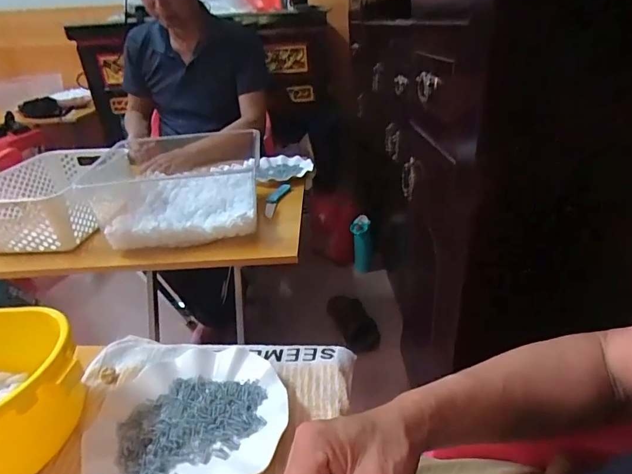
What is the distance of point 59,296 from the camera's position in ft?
5.31

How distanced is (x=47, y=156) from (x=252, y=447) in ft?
2.88

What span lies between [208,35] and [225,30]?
111 mm

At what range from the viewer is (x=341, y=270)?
1680 millimetres

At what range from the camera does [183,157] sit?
114.7cm

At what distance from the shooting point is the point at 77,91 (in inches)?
82.98

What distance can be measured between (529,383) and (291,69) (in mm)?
1613

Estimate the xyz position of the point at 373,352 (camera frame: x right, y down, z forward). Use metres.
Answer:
(0.256, 0.515, 1.829)

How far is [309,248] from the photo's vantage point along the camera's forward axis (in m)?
1.62

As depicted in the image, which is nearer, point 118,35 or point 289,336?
point 118,35

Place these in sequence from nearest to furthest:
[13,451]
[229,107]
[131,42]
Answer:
[13,451] → [131,42] → [229,107]

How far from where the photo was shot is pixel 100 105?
1.76m

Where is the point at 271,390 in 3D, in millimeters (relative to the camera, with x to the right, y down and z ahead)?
(-45, 159, 430)

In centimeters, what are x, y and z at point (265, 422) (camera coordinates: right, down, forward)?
(-4.8, 18.0, 40.1)

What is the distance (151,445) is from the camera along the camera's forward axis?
389 millimetres

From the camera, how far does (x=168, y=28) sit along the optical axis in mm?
1197

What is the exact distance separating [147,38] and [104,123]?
32.15 inches

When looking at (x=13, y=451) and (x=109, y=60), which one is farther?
(x=109, y=60)

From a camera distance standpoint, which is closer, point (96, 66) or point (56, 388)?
point (56, 388)

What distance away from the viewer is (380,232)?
1.62 meters

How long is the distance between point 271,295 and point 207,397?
1.28 metres

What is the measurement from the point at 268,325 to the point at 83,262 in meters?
1.10

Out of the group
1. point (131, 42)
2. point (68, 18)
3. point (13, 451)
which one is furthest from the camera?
point (68, 18)
